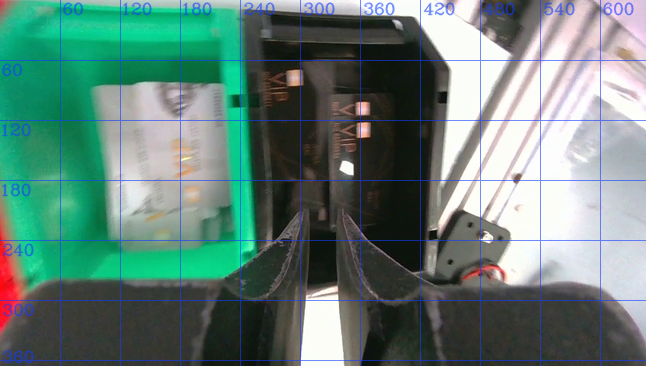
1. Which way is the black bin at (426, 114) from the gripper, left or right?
right
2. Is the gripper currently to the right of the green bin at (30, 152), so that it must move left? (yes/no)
yes
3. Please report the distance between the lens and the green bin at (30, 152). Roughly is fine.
approximately 17 centimeters
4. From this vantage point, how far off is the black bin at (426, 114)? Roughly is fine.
approximately 21 centimeters
